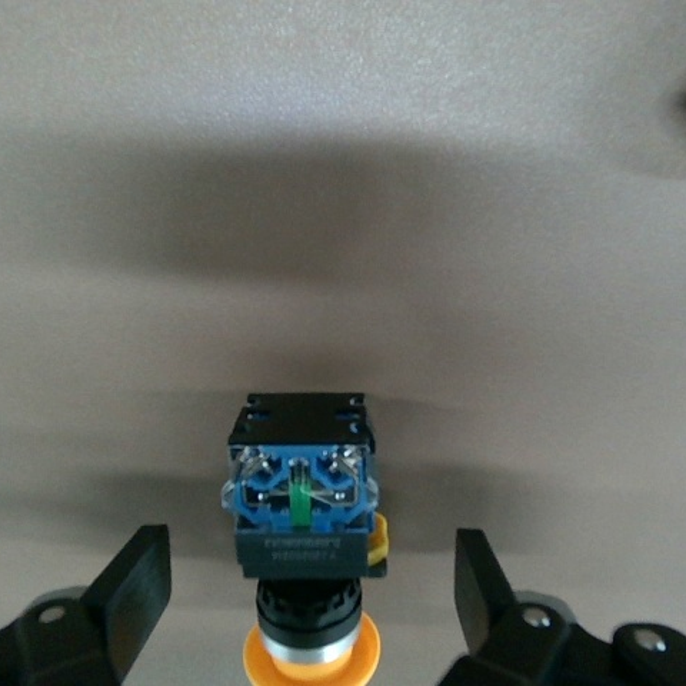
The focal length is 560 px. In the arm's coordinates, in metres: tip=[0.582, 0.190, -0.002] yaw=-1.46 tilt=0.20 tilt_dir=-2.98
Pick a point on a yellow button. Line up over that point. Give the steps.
Yellow button: pixel (307, 528)
Where the gripper would land: (317, 546)
Offset right in the image ≈ -0.001 m
Offset up in the image ≈ 0.025 m
Image right, in the arm's axes = (cos(yaw), sin(yaw)) = (cos(-1.46), sin(-1.46)) = (0.111, -0.994)
Image up, in the arm's axes = (-sin(yaw), cos(yaw)) = (0.994, 0.111)
Move = offset right · image right + offset up · image up = -0.001 · (0.111, -0.994) + 0.025 · (0.994, 0.111) = (0.025, 0.004) m
New position = tip + move = (0.582, 0.190) + (0.025, 0.004) = (0.607, 0.194) m
Length of the move = √(0.025² + 0.004²) = 0.025 m
Already lined up (within 0.02 m)? 0.025 ≥ 0.02, so no
